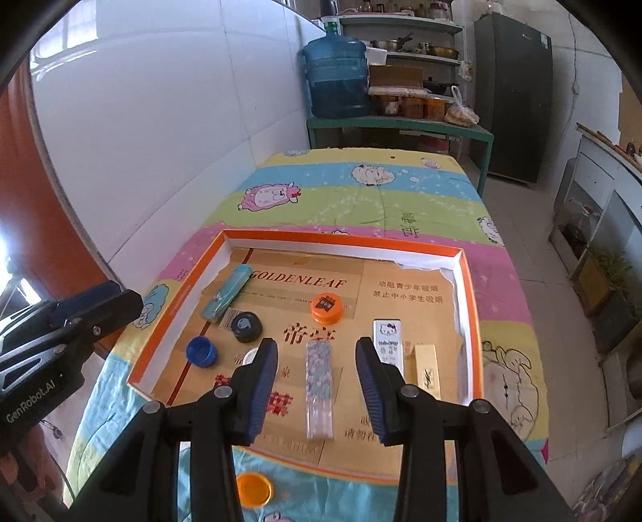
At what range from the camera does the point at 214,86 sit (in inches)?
13.79

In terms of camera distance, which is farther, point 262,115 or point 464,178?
point 262,115

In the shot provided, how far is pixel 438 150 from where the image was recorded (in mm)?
1329

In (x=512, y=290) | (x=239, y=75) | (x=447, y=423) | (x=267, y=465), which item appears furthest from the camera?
(x=239, y=75)

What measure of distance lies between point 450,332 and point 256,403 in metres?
0.195

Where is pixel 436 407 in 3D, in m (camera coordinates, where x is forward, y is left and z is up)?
(0.066, -0.039, -0.042)

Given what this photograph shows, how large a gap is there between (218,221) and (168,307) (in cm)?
21.6

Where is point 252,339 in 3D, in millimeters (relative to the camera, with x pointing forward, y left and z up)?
(224, 62, -56)

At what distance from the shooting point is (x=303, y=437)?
0.163 meters

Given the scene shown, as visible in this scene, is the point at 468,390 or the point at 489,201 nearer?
the point at 468,390

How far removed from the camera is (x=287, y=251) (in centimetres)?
30.7

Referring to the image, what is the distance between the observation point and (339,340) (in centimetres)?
21.8

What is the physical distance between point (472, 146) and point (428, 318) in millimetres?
2369

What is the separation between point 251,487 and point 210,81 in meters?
0.610

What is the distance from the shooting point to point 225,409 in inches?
2.77

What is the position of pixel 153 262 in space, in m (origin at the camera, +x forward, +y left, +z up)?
(0.315, 0.251, 0.028)

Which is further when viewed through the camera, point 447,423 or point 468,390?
point 468,390

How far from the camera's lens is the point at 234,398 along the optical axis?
75mm

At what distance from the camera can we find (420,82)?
75.6cm

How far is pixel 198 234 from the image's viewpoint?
376mm

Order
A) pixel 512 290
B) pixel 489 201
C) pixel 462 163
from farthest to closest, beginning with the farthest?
1. pixel 462 163
2. pixel 489 201
3. pixel 512 290

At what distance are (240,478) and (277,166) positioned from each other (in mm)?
593

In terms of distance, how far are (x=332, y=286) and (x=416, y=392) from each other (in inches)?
7.50
